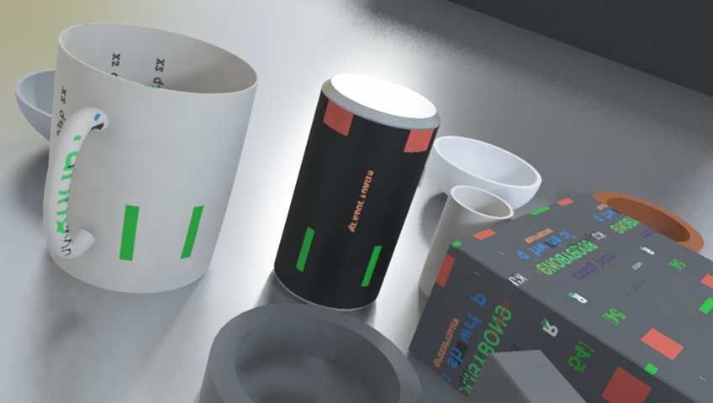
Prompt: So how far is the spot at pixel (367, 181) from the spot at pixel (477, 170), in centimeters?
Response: ~29 cm

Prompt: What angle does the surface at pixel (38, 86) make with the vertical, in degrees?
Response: ~23°

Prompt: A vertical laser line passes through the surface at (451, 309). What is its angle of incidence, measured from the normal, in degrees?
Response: ~90°

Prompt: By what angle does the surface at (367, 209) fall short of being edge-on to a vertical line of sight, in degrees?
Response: ~0°

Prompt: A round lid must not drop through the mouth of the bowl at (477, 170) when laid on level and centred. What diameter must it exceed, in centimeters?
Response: ~9 cm

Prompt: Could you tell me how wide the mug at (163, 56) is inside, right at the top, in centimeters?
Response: ~9 cm

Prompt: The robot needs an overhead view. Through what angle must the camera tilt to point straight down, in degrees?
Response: ~65°

